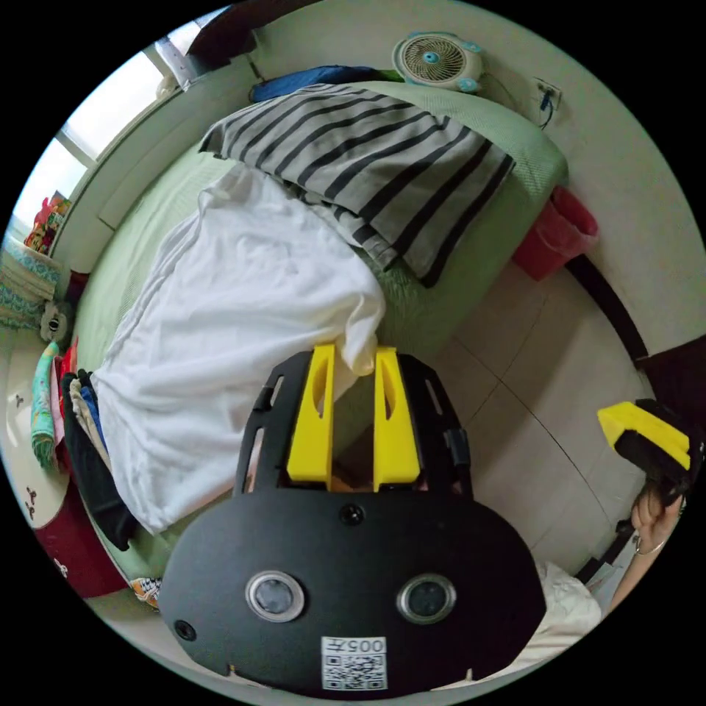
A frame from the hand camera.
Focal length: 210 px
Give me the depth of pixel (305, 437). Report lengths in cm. Around 7.2 centimeters
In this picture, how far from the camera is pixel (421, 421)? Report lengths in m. Around 0.078 meters
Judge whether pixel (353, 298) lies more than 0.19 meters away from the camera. Nope
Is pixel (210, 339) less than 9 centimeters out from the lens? Nope
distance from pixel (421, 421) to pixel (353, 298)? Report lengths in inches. Around 3.4 inches
